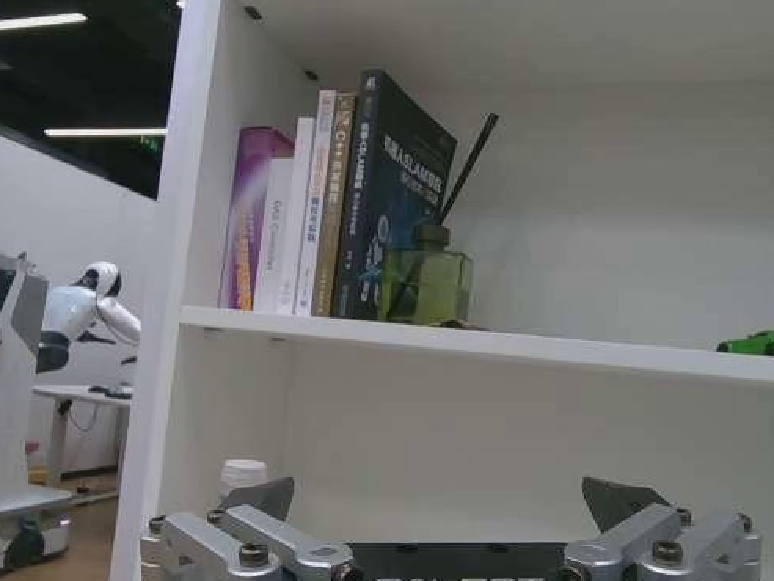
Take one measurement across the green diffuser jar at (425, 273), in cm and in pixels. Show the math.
Physical size ≈ 9.3 cm
Edges: (383, 270), (469, 277)
Size in the image = √((469 - 383)² + (277 - 270)²) = 86 px
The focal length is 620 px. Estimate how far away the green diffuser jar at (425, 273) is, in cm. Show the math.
Distance = focal length · physical size / size in the image = 620 · 9.3 / 86 = 67.0 cm
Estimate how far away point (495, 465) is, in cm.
74.4
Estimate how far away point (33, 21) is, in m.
5.187
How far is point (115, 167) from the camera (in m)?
6.818
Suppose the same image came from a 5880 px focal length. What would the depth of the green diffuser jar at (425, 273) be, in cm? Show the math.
Distance = focal length · physical size / size in the image = 5880 · 9.3 / 86 = 635.9 cm
